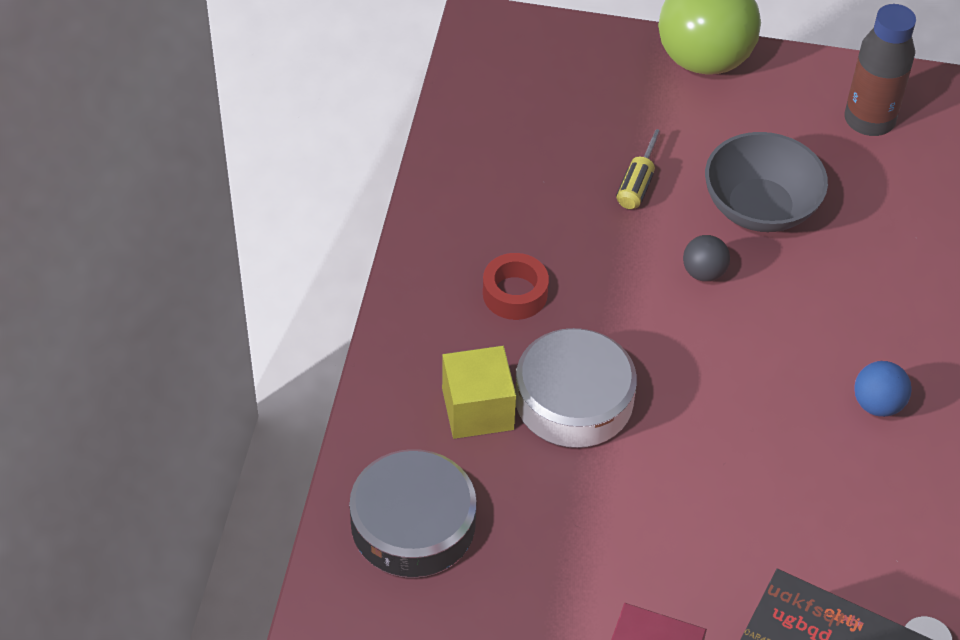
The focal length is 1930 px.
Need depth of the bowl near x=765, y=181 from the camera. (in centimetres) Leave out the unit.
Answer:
151
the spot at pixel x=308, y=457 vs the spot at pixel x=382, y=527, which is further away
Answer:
spot at pixel x=308, y=457
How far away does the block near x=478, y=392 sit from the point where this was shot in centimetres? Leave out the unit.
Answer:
134
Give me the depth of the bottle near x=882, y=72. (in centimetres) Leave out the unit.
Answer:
149
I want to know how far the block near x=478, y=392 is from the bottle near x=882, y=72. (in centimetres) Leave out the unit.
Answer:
43
